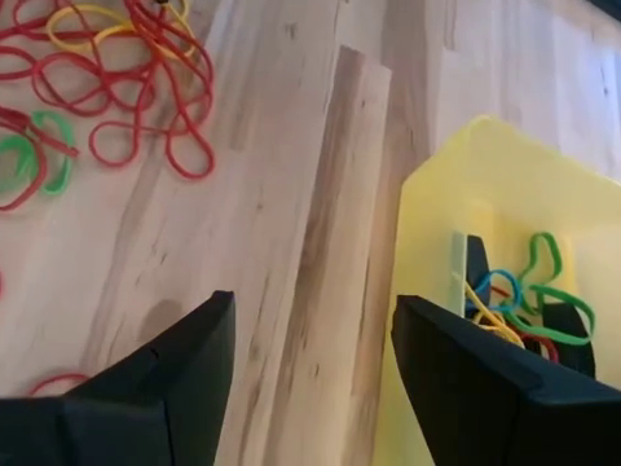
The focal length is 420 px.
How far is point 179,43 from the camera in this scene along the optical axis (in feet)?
0.799

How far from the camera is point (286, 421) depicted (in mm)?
212

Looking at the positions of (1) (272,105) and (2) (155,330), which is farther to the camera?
(1) (272,105)

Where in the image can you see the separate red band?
[58, 378]

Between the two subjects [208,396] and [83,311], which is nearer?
[208,396]

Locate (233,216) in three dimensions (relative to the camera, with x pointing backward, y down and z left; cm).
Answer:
(-23.0, -0.9, 4.3)

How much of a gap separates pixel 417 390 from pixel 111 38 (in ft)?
0.777

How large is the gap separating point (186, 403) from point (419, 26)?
0.359 m

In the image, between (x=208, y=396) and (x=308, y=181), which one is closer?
(x=208, y=396)

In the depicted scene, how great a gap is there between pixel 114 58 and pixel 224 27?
0.074m

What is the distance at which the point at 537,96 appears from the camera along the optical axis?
0.392 m

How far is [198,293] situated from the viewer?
8.26 inches

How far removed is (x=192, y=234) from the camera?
0.711ft

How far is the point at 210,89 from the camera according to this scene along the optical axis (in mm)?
245

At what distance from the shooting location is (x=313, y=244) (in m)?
0.248

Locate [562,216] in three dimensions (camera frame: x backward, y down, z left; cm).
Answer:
(-32.3, -1.2, -18.5)

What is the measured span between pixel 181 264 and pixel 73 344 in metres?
0.061

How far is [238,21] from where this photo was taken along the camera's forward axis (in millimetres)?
268
